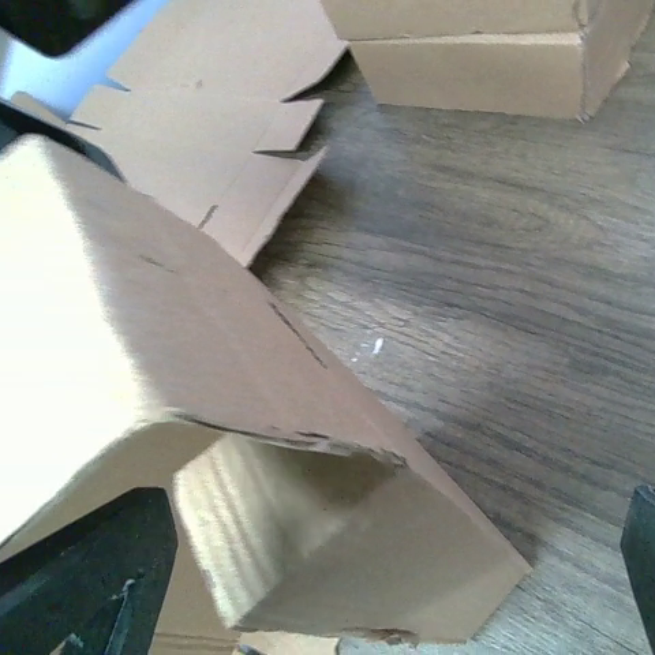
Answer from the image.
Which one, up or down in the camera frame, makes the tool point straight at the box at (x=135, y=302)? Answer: up
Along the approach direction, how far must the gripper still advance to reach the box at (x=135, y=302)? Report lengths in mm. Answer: around 6 millimeters
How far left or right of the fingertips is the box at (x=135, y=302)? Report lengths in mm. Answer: 42 millimeters left
